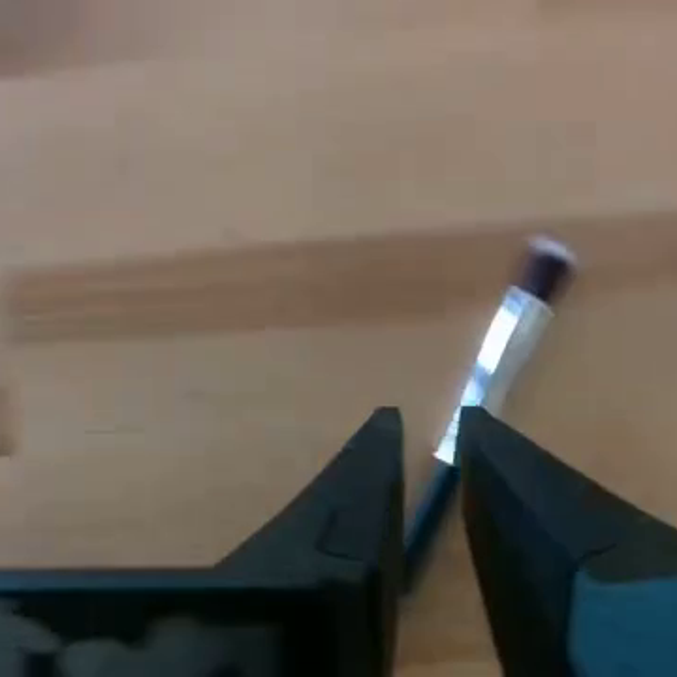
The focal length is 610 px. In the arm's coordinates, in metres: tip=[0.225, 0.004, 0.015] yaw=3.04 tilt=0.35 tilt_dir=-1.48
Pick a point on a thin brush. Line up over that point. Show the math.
Thin brush: at (508, 348)
Where the gripper would land: (437, 413)
Gap right in the picture: about 0.016 m
Gap up in the picture: about 0.015 m
Picture right, in the arm's axes = (cos(yaw), sin(yaw)) = (cos(3.04), sin(3.04)) = (-0.995, 0.101)
Picture up, in the arm's axes = (-sin(yaw), cos(yaw)) = (-0.101, -0.995)
Move = gap right * picture right + gap up * picture up = 0.016 * (-0.995, 0.101) + 0.015 * (-0.101, -0.995) = (-0.017, -0.013) m
Goal = tip + move = (0.225, 0.004) + (-0.017, -0.013) = (0.208, -0.009) m
Length of the move = sqrt((-0.017)^2 + (-0.013)^2) = 0.021 m
Lined up to begin with (within 0.02 m)? 0.021 >= 0.02, so no
